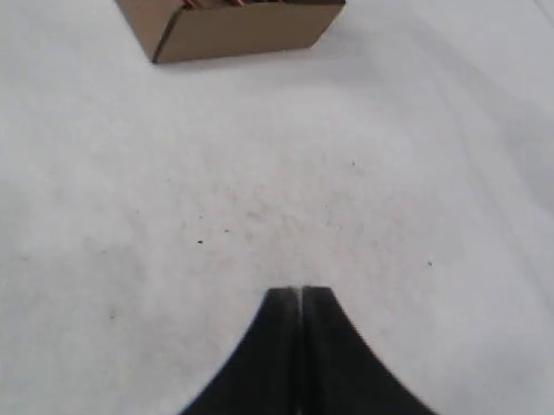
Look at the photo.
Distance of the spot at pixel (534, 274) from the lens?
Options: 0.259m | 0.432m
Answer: 0.432m
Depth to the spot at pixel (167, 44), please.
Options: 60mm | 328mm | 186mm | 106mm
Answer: 328mm
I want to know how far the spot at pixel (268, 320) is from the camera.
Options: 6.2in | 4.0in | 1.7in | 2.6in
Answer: 4.0in
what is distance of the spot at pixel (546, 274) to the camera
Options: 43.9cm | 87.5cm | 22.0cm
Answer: 43.9cm
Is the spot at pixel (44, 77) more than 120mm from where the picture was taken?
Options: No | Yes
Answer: Yes
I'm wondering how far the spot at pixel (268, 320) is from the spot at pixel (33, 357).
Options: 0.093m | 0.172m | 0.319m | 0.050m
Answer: 0.172m
